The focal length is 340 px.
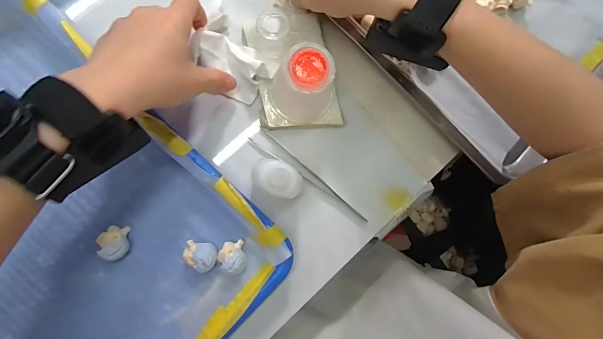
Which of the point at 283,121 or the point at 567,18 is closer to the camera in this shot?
the point at 283,121

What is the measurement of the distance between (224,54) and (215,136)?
0.076 metres

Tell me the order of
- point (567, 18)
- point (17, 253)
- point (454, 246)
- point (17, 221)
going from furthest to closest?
point (454, 246) → point (567, 18) → point (17, 253) → point (17, 221)

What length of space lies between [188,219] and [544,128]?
11.21 inches

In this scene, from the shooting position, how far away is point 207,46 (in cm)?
29.6

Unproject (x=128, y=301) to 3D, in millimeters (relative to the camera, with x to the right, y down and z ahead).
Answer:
(-150, 114, 295)

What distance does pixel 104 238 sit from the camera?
0.276m

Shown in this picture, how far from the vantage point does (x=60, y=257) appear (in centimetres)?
28.6

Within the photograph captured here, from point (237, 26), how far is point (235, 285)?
235 mm

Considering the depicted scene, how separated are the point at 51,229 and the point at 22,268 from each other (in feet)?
0.123

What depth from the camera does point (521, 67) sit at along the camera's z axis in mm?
212

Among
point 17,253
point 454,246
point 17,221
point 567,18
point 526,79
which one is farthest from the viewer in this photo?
point 454,246

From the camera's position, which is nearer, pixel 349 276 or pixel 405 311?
pixel 405 311

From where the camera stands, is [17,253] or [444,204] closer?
[17,253]

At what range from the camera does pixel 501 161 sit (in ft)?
1.088

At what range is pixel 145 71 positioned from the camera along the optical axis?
209 mm

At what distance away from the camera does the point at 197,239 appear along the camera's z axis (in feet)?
0.983

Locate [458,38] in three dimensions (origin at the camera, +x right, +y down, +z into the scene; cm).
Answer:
(10.1, -8.4, 21.9)

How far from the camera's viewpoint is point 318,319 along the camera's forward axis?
37.5 cm

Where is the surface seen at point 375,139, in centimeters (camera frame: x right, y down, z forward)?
(7.0, -2.8, 32.3)

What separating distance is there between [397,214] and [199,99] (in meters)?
0.215

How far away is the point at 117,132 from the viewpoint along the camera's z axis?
0.201m

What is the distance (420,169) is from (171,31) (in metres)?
0.248
